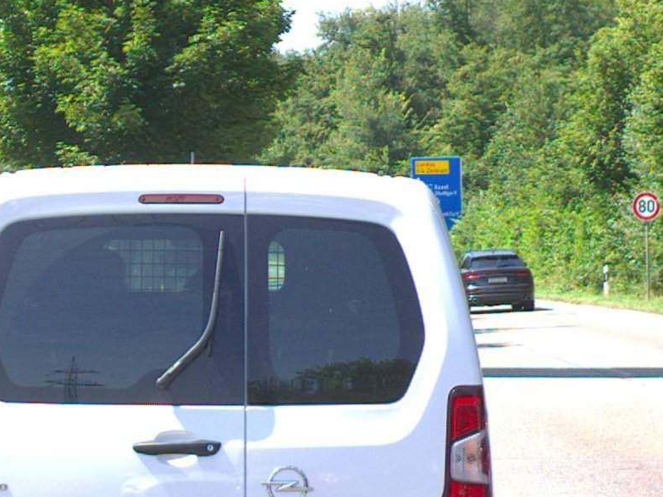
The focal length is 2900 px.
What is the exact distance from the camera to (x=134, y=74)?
47.8 m

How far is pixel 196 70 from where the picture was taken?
48.1m

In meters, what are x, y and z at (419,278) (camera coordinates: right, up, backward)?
(0.25, -0.08, -8.12)

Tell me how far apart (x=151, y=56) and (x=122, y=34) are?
1.23 metres

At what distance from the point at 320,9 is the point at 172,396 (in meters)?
52.5

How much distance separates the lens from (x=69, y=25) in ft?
166

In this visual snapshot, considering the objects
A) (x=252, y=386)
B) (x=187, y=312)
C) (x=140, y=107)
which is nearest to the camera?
(x=252, y=386)

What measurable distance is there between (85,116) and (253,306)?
40881 millimetres

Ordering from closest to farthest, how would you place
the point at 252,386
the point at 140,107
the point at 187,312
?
the point at 252,386
the point at 187,312
the point at 140,107

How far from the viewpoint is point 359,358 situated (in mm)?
8186

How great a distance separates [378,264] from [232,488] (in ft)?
2.49

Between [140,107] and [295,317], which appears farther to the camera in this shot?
[140,107]

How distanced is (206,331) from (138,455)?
1.65 m

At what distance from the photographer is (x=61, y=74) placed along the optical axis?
48.6 metres

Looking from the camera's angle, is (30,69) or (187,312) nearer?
(187,312)

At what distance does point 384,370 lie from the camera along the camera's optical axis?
31.3 ft

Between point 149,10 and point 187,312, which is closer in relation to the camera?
point 187,312

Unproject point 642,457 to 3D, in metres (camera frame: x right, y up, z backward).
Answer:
(2.42, -1.61, -22.54)

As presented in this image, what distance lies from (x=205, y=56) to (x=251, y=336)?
39464 mm

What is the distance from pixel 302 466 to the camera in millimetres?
7917

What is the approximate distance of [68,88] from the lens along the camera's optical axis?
4822 cm

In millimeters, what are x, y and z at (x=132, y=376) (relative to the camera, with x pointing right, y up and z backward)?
(-556, -354, -8083)

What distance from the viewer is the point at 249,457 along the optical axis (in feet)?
26.0
